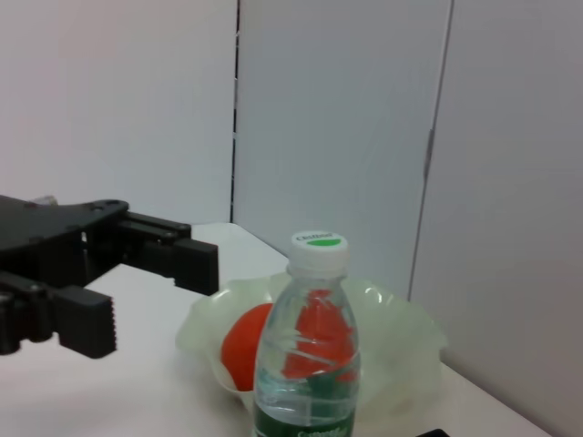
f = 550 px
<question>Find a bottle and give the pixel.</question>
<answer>[307, 356]</answer>
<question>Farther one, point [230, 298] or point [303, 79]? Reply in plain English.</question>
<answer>Point [303, 79].</answer>
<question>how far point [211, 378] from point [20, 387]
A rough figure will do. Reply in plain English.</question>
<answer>Looks like 150 mm.</answer>
